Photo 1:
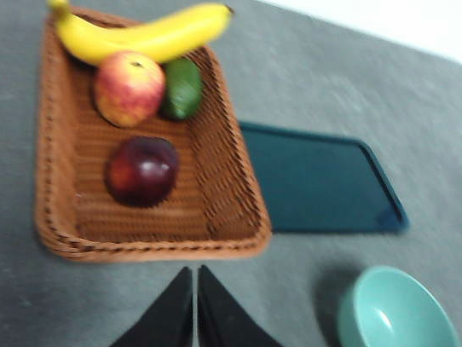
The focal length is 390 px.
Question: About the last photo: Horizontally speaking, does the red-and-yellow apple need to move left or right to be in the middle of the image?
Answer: right

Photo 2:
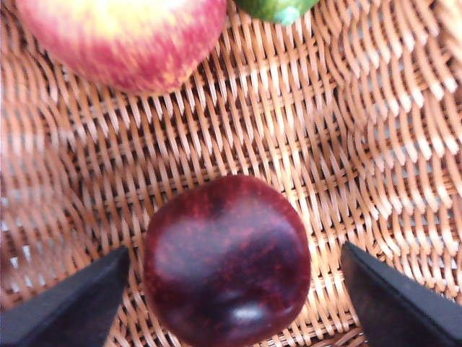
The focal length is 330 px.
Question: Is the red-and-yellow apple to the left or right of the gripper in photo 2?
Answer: left

